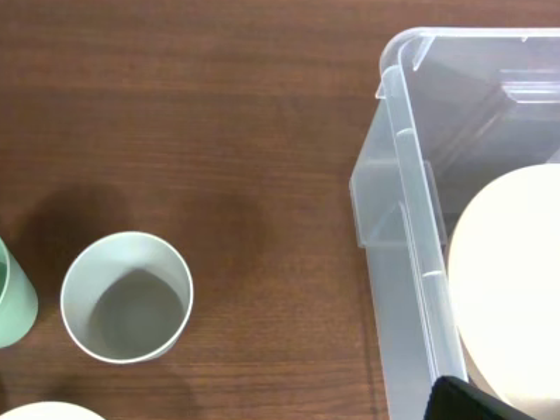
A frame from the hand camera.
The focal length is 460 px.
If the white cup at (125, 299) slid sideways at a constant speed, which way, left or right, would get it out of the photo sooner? Left
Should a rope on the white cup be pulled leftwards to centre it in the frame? No
